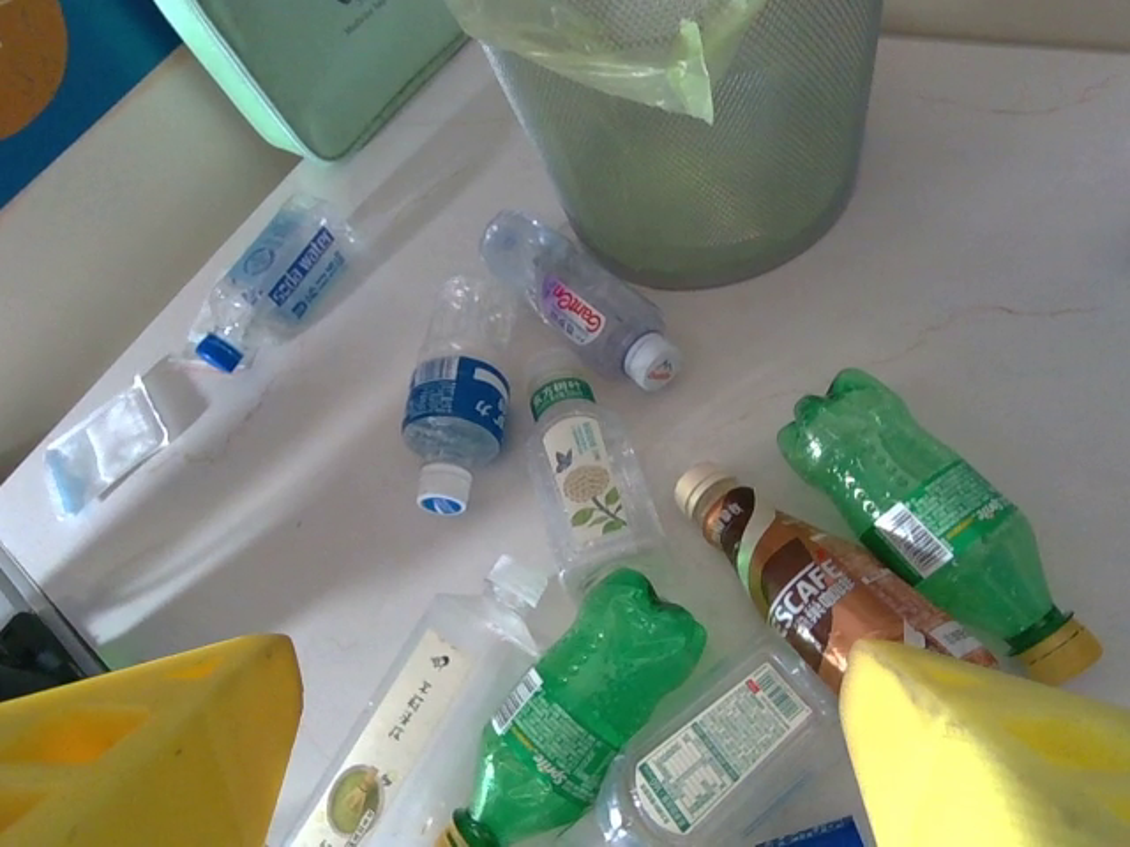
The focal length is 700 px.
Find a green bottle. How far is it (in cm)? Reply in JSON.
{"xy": [632, 644], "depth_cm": 31.4}
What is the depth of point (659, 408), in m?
0.44
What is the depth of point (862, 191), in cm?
47.5
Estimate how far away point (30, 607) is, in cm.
52.0
